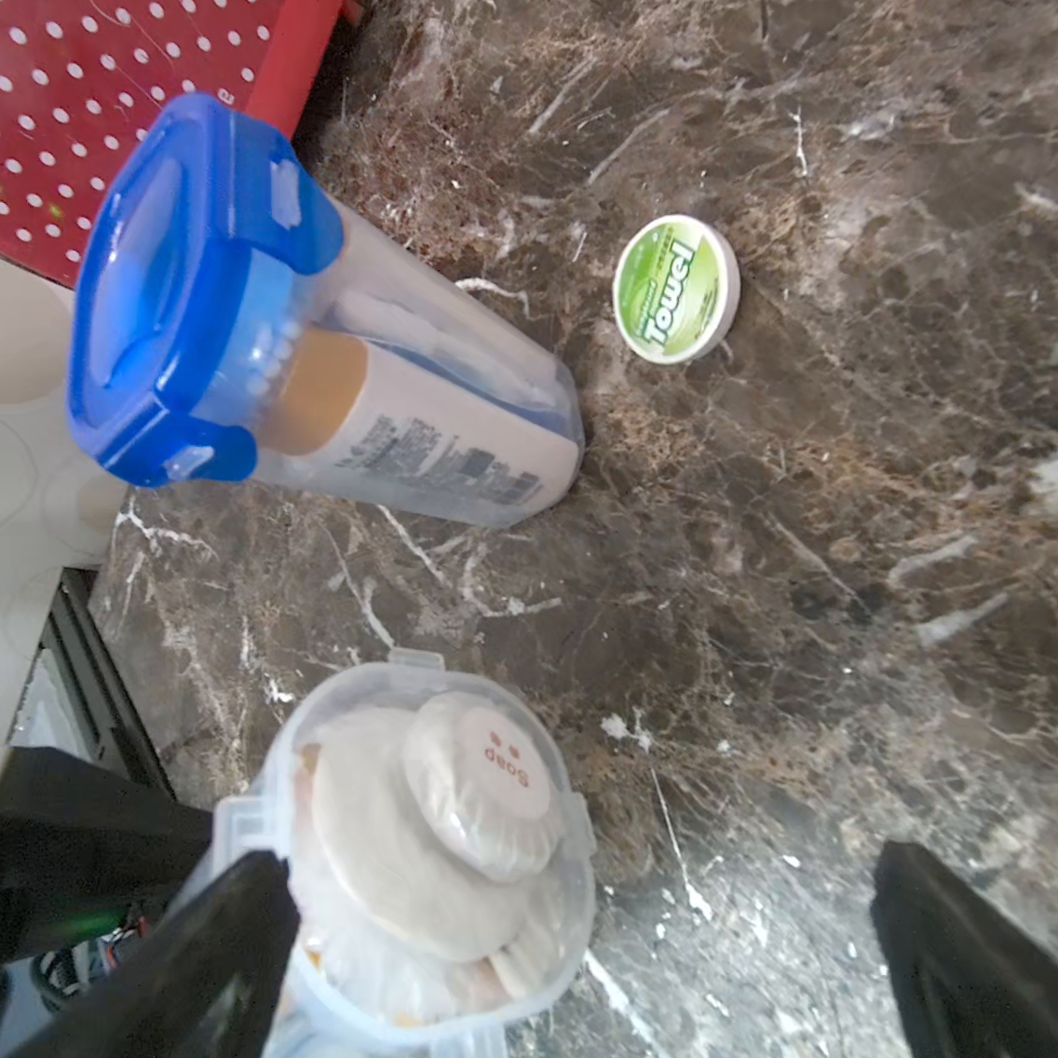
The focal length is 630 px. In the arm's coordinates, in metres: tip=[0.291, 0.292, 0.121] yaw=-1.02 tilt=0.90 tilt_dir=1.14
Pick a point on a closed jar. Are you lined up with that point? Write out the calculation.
Closed jar: at (292, 374)
Going straight down, the gripper lands at: (804, 790)
Error right in the picture ≈ -0.078 m
Error up in the picture ≈ 0.095 m
Picture right, in the arm's axes = (cos(yaw), sin(yaw)) = (cos(-1.02), sin(-1.02)) = (0.523, -0.852)
Picture up, in the arm's axes = (-sin(yaw), cos(yaw)) = (0.852, 0.523)
Move = error right × picture right + error up × picture up = -0.078 × (0.523, -0.852) + 0.095 × (0.852, 0.523) = (0.040, 0.116) m
Target = tip + move = (0.291, 0.292) + (0.040, 0.116) = (0.331, 0.408) m
Distance to move = √(0.040² + 0.116²) = 0.123 m
Lined up (within 0.02 m)? 0.123 ≥ 0.02, so no
